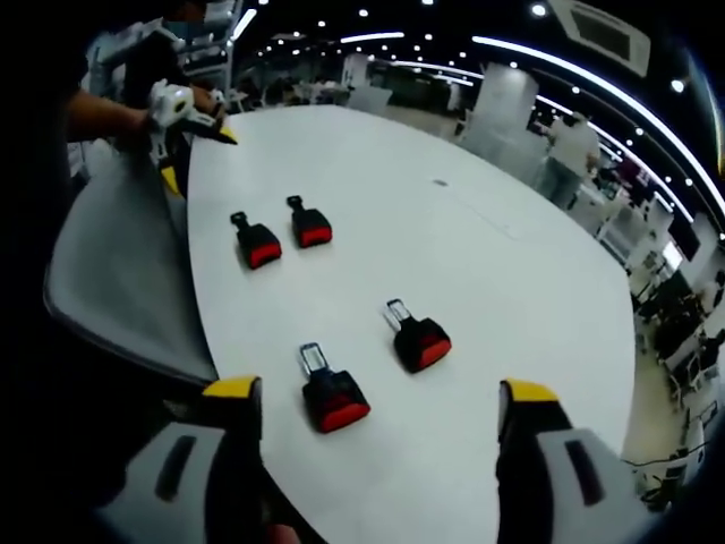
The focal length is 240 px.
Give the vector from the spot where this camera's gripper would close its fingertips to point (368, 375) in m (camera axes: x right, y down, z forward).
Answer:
(-0.005, 0.037, 0.101)

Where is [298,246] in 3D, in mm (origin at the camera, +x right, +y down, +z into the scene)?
(-105, -46, 341)

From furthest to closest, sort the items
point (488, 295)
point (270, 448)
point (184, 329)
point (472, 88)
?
1. point (472, 88)
2. point (488, 295)
3. point (184, 329)
4. point (270, 448)

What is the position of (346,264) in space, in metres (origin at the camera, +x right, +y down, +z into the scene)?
(-0.033, -0.018, 0.329)

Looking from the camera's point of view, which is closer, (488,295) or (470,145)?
(488,295)

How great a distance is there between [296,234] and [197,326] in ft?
0.645

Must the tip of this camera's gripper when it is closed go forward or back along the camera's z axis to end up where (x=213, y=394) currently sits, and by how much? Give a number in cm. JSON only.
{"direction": "back", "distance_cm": 4.6}

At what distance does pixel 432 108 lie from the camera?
4.125m

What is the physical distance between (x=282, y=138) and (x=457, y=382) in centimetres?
91.6

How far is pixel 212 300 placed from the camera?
251 millimetres

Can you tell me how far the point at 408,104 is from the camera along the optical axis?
4.178 meters

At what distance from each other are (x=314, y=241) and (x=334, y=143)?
0.587 m

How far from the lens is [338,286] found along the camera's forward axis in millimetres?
301

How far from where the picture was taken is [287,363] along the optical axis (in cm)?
22.0

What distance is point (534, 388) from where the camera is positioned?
0.274 ft

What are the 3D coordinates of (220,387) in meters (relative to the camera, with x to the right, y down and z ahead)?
(-0.069, 0.051, 0.086)

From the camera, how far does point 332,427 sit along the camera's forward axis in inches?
6.96

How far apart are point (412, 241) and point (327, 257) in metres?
0.146

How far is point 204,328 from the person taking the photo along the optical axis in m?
0.224

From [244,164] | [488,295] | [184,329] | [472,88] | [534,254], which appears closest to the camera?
[184,329]

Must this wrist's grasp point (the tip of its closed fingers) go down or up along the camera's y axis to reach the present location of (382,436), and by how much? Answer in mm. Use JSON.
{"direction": "down", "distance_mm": 84}

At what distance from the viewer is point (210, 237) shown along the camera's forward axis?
1.075ft

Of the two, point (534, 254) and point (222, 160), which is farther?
point (222, 160)

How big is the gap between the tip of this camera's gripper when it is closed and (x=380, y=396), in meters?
0.103

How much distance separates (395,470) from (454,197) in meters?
0.579

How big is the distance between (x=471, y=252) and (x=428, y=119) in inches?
196.28

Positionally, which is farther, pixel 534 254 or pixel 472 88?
pixel 472 88
